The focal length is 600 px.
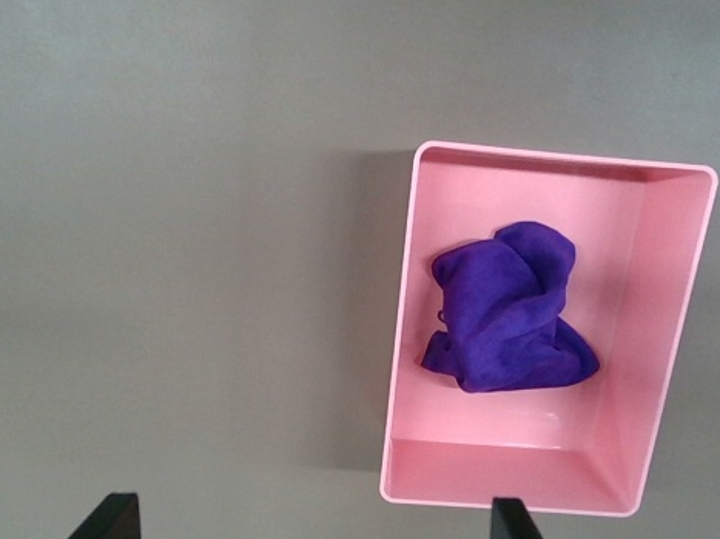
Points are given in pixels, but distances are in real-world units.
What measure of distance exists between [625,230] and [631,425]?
0.187 meters

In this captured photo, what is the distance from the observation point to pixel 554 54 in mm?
540

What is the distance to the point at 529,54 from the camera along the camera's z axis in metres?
0.540

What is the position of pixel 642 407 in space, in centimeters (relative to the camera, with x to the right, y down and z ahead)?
(25.7, 12.6, 53.5)

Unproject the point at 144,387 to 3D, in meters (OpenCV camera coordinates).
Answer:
(-0.224, 0.123, 0.613)

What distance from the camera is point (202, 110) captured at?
1.801 feet

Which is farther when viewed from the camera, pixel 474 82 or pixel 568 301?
pixel 568 301

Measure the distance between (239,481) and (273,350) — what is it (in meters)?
0.159

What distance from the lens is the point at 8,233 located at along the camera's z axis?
1.885ft

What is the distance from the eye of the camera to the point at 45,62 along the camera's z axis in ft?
1.770

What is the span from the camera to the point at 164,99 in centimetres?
54.6

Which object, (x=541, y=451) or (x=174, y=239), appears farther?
(x=541, y=451)

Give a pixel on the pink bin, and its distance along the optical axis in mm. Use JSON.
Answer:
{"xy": [666, 322], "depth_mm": 508}

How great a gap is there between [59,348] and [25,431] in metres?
0.108

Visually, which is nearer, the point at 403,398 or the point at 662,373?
the point at 662,373

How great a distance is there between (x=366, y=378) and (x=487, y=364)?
0.131 m

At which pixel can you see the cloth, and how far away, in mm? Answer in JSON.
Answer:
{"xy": [504, 308], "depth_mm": 545}

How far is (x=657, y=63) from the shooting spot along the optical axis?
1.778ft

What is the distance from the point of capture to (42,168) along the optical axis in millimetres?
560
